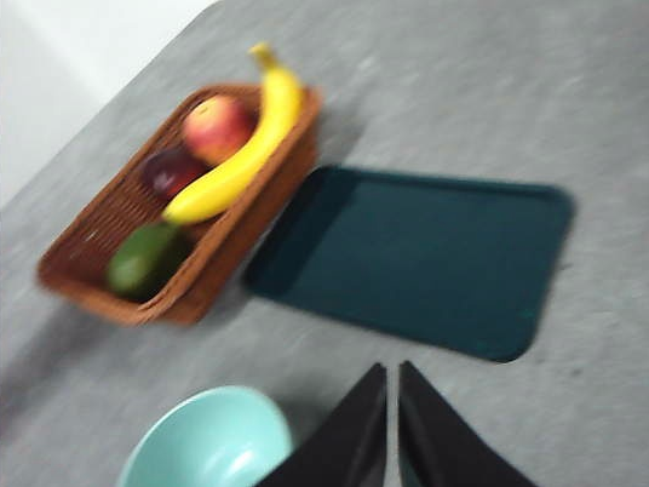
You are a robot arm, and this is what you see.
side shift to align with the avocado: 9 inches to the left.
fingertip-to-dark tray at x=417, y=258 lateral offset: 1 inch to the right.
